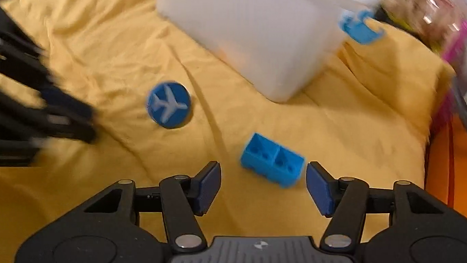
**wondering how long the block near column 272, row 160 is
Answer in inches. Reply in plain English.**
Lengthwise, the block near column 272, row 160 comes in at around 2.0 inches.

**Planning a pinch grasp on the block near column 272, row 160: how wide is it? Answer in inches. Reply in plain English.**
The true width of the block near column 272, row 160 is 1.2 inches.

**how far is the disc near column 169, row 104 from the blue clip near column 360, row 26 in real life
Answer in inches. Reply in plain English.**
The estimated distance from the disc near column 169, row 104 to the blue clip near column 360, row 26 is 7.5 inches.

